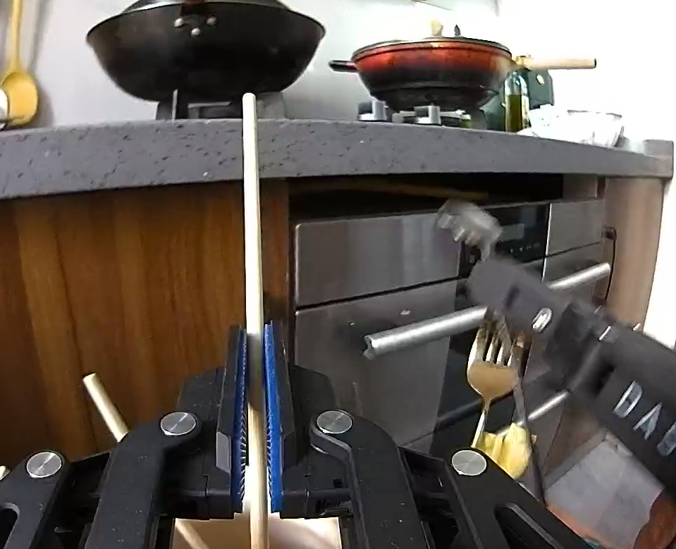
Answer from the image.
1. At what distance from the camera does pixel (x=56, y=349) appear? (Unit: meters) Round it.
0.28
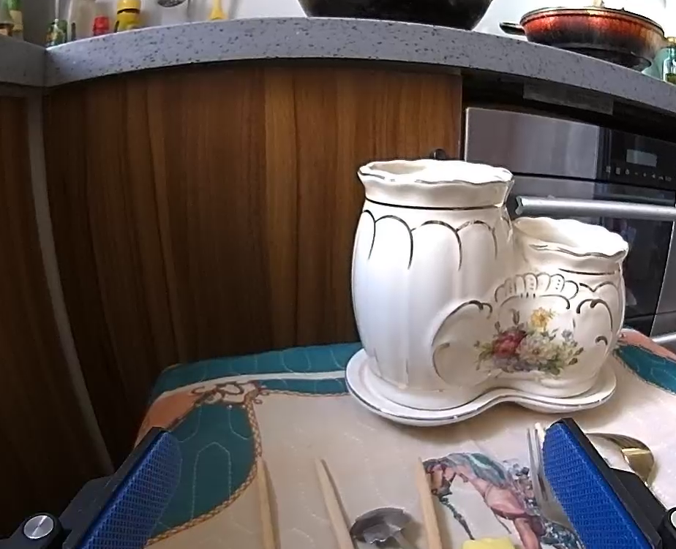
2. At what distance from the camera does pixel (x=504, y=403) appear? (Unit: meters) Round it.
0.28
